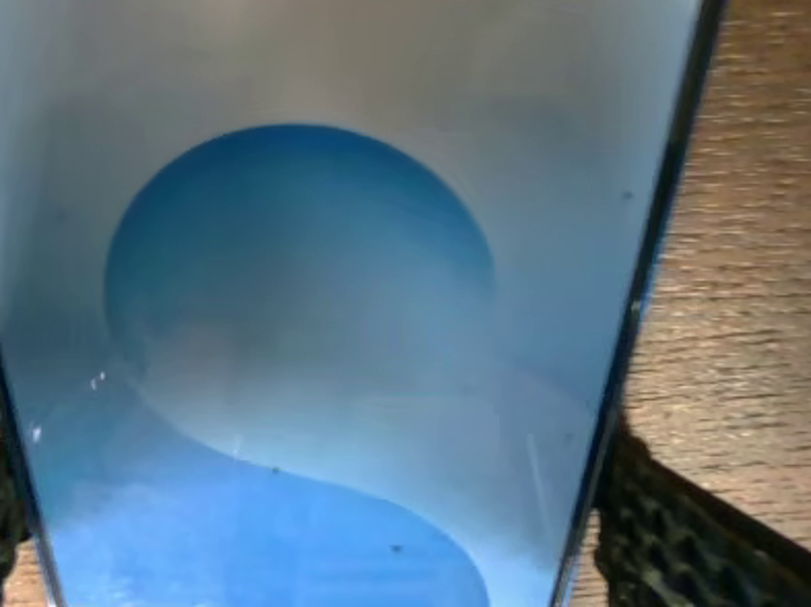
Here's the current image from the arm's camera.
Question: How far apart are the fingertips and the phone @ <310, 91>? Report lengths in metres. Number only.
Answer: 0.056

